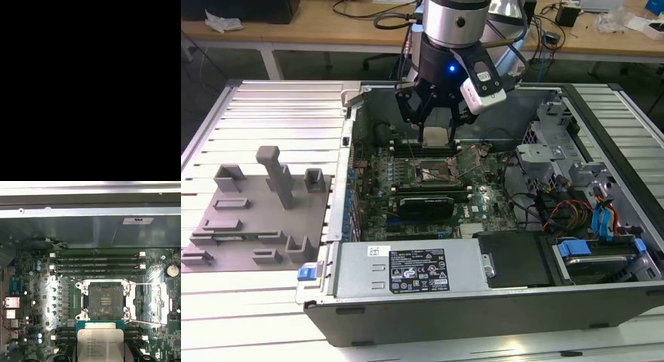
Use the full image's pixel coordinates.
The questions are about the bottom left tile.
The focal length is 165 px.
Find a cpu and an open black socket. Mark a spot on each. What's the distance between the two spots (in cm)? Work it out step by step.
Cpu: at (99, 350), depth ≈ 14.5 cm
Open black socket: at (104, 301), depth ≈ 28.1 cm
Difference in the image plane ≈ 3.2 cm
Depth difference = 28.1 - 14.5 = 13.6 cm
Distance = √(difference in the image plane² + depth difference²) = √(3.2² + 13.6²) = 14.0 cm
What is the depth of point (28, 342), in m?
0.284
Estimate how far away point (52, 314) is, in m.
0.280
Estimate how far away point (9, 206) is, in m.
0.138
